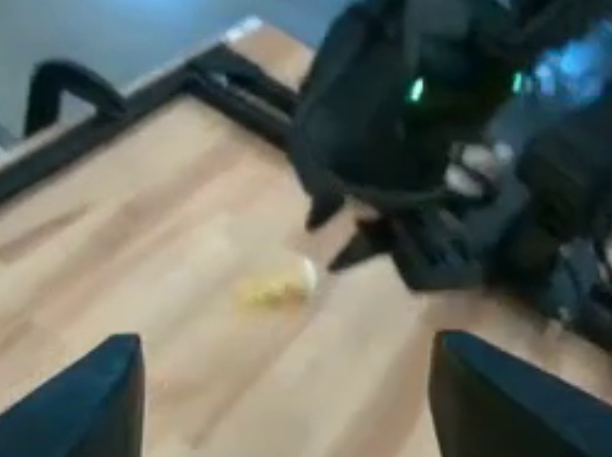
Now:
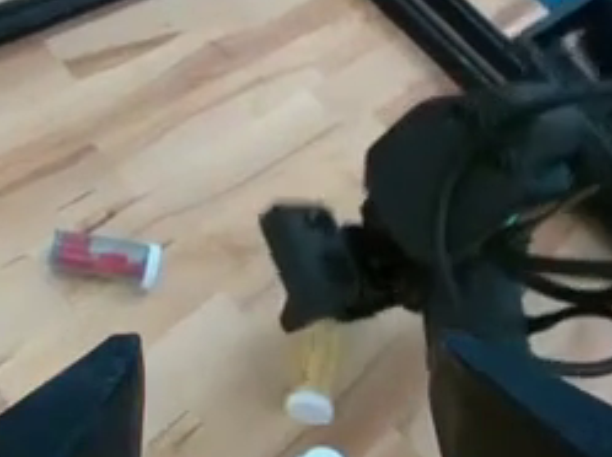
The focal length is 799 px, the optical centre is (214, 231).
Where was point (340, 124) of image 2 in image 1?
[253, 256]
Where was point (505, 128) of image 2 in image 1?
moved
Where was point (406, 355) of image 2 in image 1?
[356, 452]
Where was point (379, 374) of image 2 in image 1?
out of view
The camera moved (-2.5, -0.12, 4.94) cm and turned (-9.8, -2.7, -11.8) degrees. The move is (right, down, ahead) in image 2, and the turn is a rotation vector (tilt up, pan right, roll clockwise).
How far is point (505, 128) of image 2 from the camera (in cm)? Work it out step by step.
Same point in image 1: it moved, so can't triangulate
Depth ≈ 29.9 cm
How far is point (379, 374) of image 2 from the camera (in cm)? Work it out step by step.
Same point in image 1: out of view, so can't triangulate
Depth ≈ 50.8 cm
